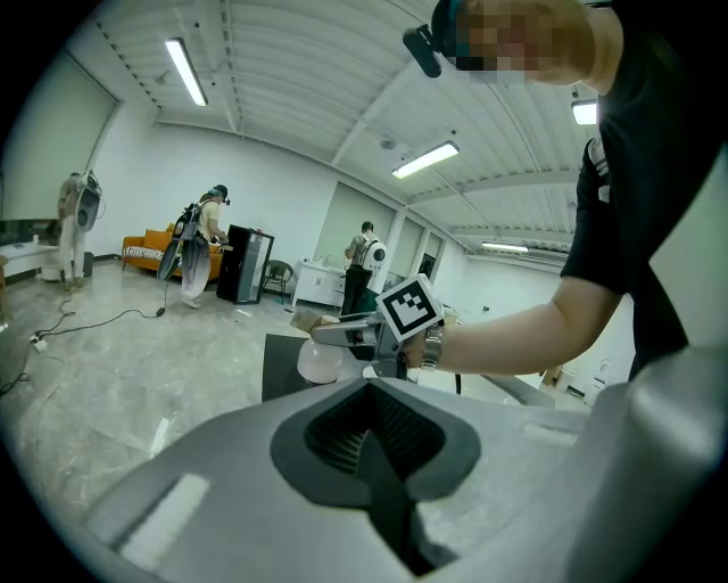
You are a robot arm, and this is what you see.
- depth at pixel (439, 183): 2.6 m
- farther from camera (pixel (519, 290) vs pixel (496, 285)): pixel (496, 285)
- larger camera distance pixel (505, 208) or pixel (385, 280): pixel (385, 280)
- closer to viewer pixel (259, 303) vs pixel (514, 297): pixel (259, 303)
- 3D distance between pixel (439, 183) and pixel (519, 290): 3.4 m
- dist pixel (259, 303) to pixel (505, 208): 4.5 m
